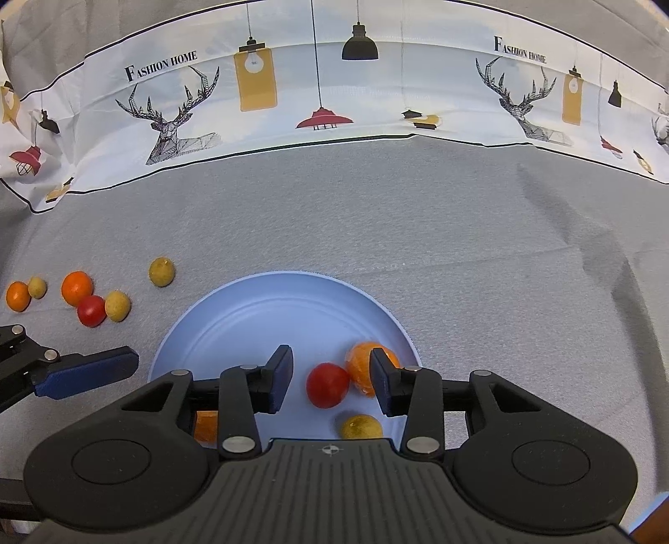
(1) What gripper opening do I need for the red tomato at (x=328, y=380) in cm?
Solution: 2.8 cm
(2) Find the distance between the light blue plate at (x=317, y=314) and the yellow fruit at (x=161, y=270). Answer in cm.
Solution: 15.9 cm
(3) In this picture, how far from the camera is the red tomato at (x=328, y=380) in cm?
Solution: 19.9 cm
